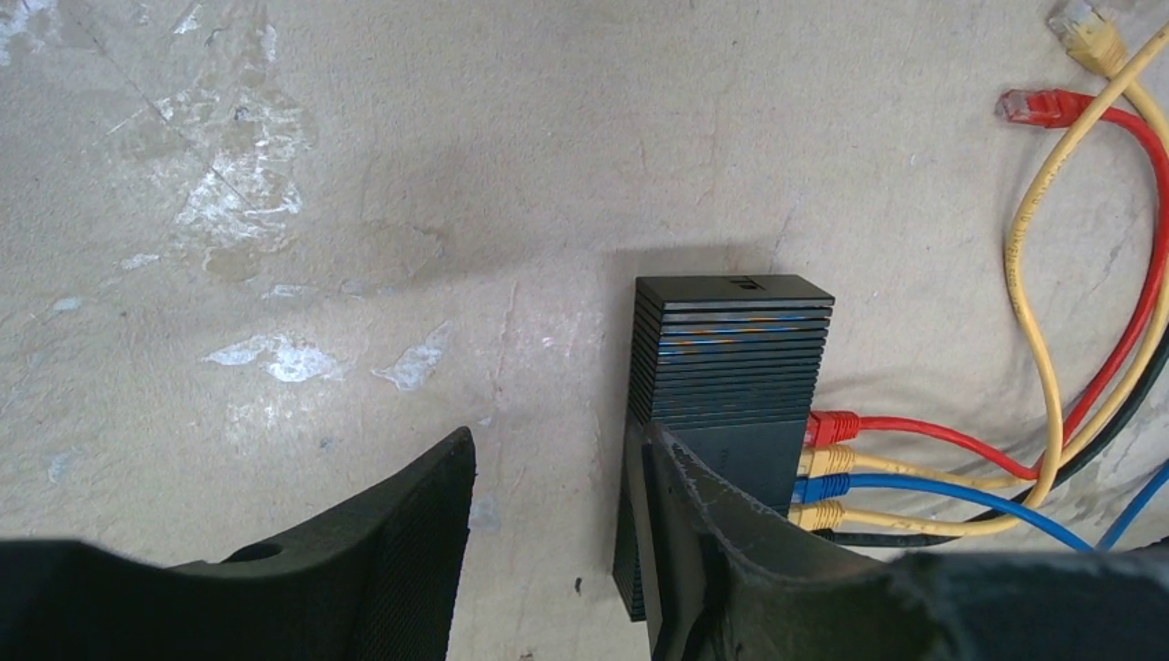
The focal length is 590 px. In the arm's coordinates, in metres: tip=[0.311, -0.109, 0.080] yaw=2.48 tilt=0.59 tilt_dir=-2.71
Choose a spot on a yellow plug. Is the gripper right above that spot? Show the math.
Yellow plug: pixel (822, 515)
Where the gripper would land: (511, 344)
Error right in the picture: about 0.131 m
Error up in the picture: about -0.087 m
Picture right, in the arm's axes = (cos(yaw), sin(yaw)) = (cos(2.48), sin(2.48)) = (-0.789, 0.614)
Picture up, in the arm's axes = (-sin(yaw), cos(yaw)) = (-0.614, -0.789)
Move = error right * picture right + error up * picture up = 0.131 * (-0.789, 0.614) + (-0.087) * (-0.614, -0.789) = (-0.050, 0.149) m
Goal = tip + move = (0.311, -0.109) + (-0.050, 0.149) = (0.261, 0.040) m
Distance to move = sqrt((-0.050)^2 + 0.149^2) = 0.157 m
Lined up (within 0.02 m)? 0.157 >= 0.02, so no
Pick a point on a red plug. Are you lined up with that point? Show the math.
Red plug: pixel (1049, 109)
Where the gripper would land: (511, 344)
Error right in the picture: about 0.223 m
Error up in the picture: about 0.083 m
Picture right, in the arm's axes = (cos(yaw), sin(yaw)) = (cos(2.48), sin(2.48)) = (-0.789, 0.614)
Picture up, in the arm's axes = (-sin(yaw), cos(yaw)) = (-0.614, -0.789)
Move = error right * picture right + error up * picture up = 0.223 * (-0.789, 0.614) + 0.083 * (-0.614, -0.789) = (-0.227, 0.071) m
Goal = tip + move = (0.311, -0.109) + (-0.227, 0.071) = (0.084, -0.038) m
Distance to move = sqrt((-0.227)^2 + 0.071^2) = 0.238 m
Lined up (within 0.02 m)? 0.238 >= 0.02, so no
